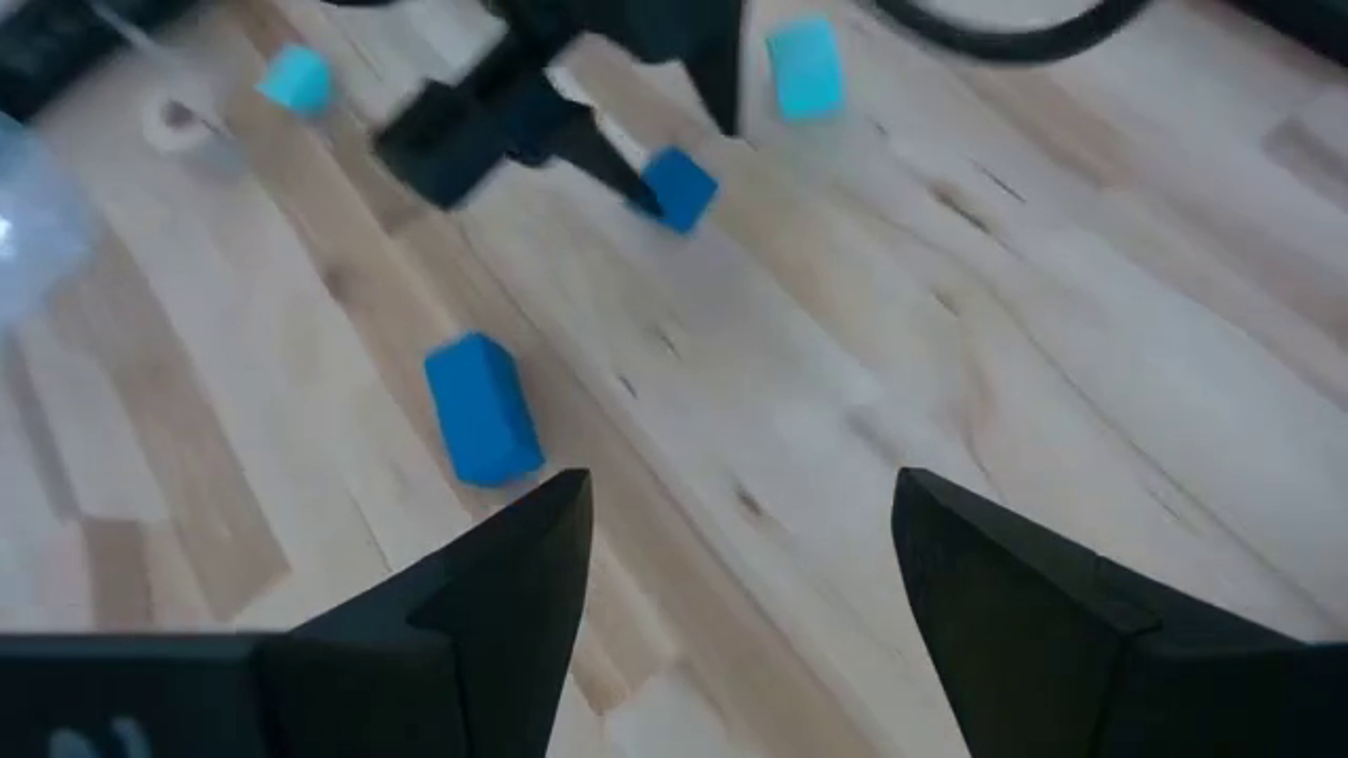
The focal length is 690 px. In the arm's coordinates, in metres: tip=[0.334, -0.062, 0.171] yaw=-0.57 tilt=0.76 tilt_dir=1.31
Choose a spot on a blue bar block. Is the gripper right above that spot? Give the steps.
Blue bar block: at (298, 83)
Going straight down, the gripper lands at: (836, 588)
Error right in the picture ≈ -0.282 m
Error up in the picture ≈ 0.284 m
Picture right, in the arm's axes = (cos(yaw), sin(yaw)) = (cos(-0.57), sin(-0.57)) = (0.842, -0.540)
Picture up, in the arm's axes = (-sin(yaw), cos(yaw)) = (0.540, 0.842)
Move = error right * picture right + error up * picture up = -0.282 * (0.842, -0.540) + 0.284 * (0.540, 0.842) = (-0.084, 0.391) m
Target = tip + move = (0.334, -0.062) + (-0.084, 0.391) = (0.250, 0.329) m
Length of the move = sqrt((-0.084)^2 + 0.391^2) = 0.400 m
Lined up (within 0.02 m)? 0.400 >= 0.02, so no
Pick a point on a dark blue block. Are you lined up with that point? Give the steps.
Dark blue block: at (677, 177)
Going straight down, the gripper lands at: (836, 588)
Error right in the picture ≈ -0.056 m
Error up in the picture ≈ 0.182 m
Picture right, in the arm's axes = (cos(yaw), sin(yaw)) = (cos(-0.57), sin(-0.57)) = (0.842, -0.540)
Picture up, in the arm's axes = (-sin(yaw), cos(yaw)) = (0.540, 0.842)
Move = error right * picture right + error up * picture up = -0.056 * (0.842, -0.540) + 0.182 * (0.540, 0.842) = (0.051, 0.183) m
Target = tip + move = (0.334, -0.062) + (0.051, 0.183) = (0.385, 0.121) m
Length of the move = sqrt(0.051^2 + 0.183^2) = 0.190 m
Lined up (within 0.02 m)? 0.190 >= 0.02, so no
